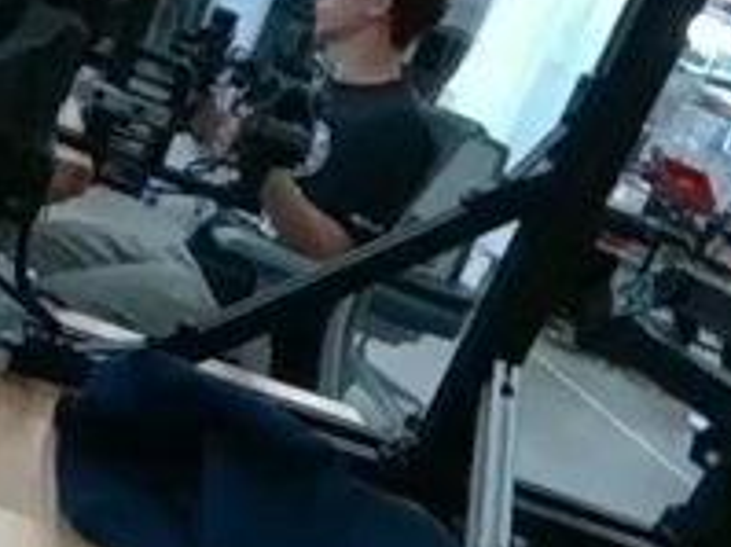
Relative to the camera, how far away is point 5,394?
689 mm

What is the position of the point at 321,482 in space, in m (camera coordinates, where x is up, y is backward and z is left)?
(-0.109, -0.622, 0.023)

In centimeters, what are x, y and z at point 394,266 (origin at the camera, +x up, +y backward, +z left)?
(0.3, -78.9, -1.6)

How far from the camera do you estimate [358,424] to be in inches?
34.45

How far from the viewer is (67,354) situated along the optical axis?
2.445 ft

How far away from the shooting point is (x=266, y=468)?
624mm

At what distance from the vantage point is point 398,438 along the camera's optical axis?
33.87 inches

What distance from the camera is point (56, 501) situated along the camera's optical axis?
0.578 metres

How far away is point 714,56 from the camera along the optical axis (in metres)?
5.151

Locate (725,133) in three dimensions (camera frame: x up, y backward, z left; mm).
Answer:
(531, -5173, -1394)

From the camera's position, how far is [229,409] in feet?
2.101

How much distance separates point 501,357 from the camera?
0.828 metres
